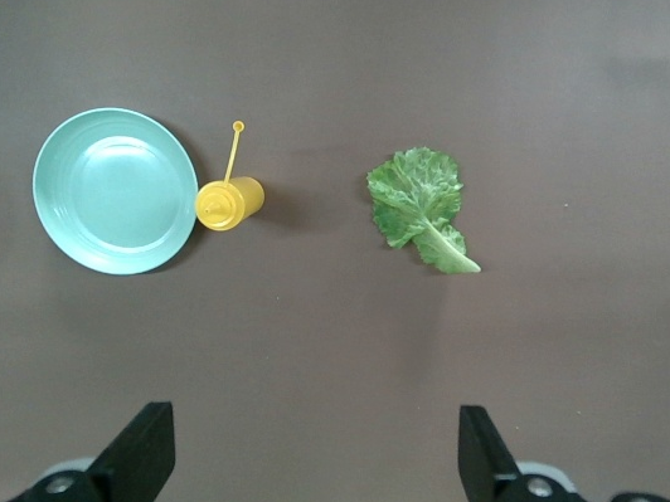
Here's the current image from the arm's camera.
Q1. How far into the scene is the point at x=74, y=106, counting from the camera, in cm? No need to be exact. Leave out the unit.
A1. 60

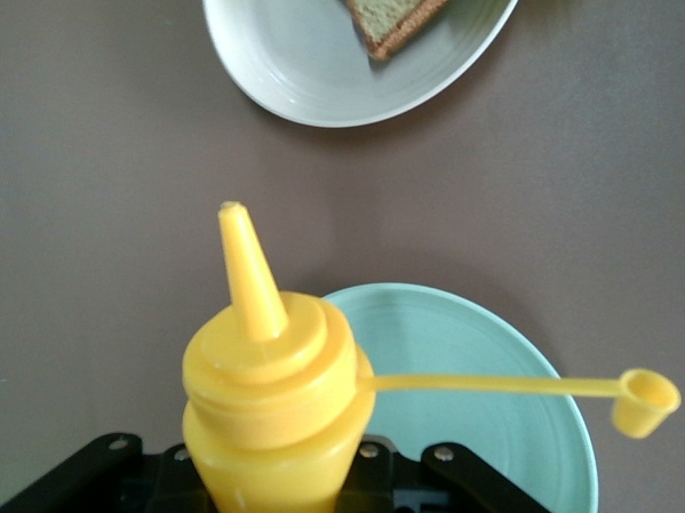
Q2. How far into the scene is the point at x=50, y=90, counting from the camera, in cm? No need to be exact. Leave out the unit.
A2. 37

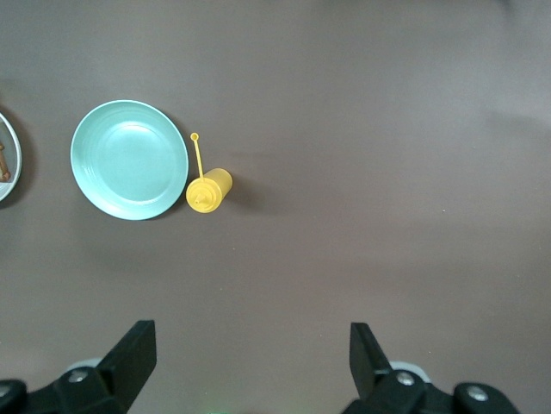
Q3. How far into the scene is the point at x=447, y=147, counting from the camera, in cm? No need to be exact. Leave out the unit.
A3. 57

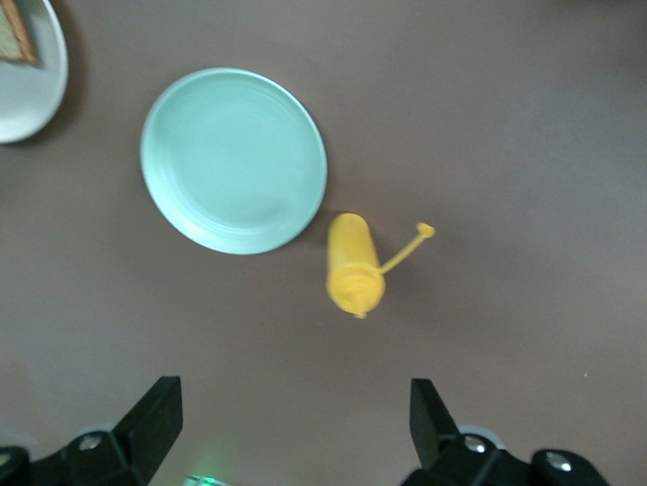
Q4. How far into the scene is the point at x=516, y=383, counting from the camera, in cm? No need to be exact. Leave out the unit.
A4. 55

